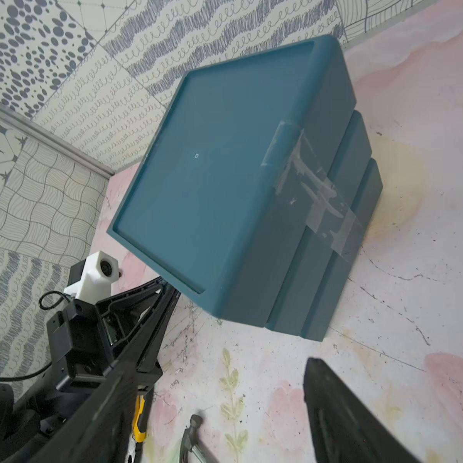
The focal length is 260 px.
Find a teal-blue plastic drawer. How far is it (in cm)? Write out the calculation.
Location: (204, 220)
Edges: (180, 290), (282, 47)
Apparent size = √((282 - 180)² + (290 - 47)²) = 264 px
True size ≈ 19.4 cm
Depth = focal length · true size / apparent size = 260 · 19.4 / 264 = 19.1 cm
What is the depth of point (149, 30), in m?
0.501
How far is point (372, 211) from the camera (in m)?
0.325
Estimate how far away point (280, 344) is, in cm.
35.3
